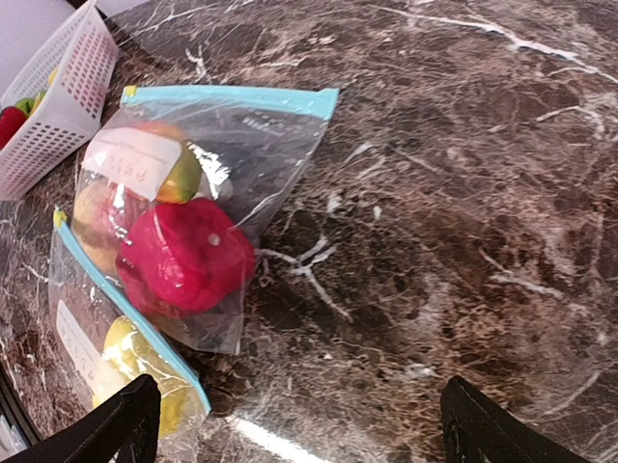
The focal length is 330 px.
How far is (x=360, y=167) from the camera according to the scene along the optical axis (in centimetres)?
22.1

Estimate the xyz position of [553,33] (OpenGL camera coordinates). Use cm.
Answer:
(21.6, 16.9, -18.8)

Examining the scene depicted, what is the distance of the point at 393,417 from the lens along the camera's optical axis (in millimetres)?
167

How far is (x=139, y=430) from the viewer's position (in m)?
0.079

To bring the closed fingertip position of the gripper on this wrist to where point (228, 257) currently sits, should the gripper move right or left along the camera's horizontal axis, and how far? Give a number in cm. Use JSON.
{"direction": "left", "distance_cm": 4.1}

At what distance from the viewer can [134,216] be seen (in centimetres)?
17.3

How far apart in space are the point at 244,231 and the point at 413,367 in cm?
13.4

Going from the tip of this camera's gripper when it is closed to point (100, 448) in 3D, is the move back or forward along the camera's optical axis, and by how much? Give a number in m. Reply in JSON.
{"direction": "back", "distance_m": 0.035}

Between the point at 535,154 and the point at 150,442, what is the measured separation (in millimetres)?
252

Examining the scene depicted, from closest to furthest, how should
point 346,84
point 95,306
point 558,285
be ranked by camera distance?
point 558,285 → point 95,306 → point 346,84

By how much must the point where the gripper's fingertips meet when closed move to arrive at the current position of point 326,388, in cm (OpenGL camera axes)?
(1.6, -4.4, -9.3)

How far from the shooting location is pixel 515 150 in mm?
182

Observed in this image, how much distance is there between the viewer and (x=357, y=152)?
0.224 m

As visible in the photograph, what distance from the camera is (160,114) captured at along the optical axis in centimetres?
21.6

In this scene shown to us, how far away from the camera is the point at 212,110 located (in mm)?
197

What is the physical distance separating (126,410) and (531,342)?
0.196 m

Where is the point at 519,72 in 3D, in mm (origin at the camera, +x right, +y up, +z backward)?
(166, 121, -193)

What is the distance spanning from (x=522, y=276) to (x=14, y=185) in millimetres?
640

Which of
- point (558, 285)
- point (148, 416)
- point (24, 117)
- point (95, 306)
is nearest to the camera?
point (148, 416)

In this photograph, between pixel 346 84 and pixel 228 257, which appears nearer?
pixel 228 257

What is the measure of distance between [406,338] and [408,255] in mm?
50

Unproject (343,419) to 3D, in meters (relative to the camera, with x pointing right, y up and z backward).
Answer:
(0.026, -0.113, -0.178)

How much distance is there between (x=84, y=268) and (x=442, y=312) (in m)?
0.225

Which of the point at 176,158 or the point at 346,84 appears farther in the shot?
the point at 346,84

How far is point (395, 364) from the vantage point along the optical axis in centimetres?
17.7

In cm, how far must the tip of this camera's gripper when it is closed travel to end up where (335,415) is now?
10.7
